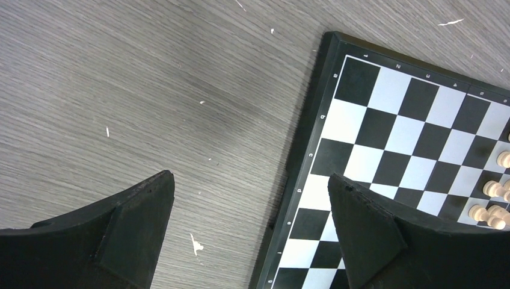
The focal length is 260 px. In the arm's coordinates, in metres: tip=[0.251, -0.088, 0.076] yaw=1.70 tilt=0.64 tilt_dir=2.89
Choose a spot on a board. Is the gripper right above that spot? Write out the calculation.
Board: at (404, 126)
Spot straight below the gripper: (230, 147)
Offset right in the image ≈ 0.147 m
Offset up in the image ≈ 0.012 m
Image right, in the arm's axes = (cos(yaw), sin(yaw)) = (cos(1.70), sin(1.70)) = (-0.129, 0.992)
Image up, in the arm's axes = (-sin(yaw), cos(yaw)) = (-0.992, -0.129)
Move = offset right × image right + offset up × image up = 0.147 × (-0.129, 0.992) + 0.012 × (-0.992, -0.129) = (-0.031, 0.144) m
Target = tip + move = (0.251, -0.088) + (-0.031, 0.144) = (0.220, 0.056) m
Length of the move = √((-0.031)² + 0.144²) = 0.147 m
Lined up (within 0.02 m)? 0.147 ≥ 0.02, so no
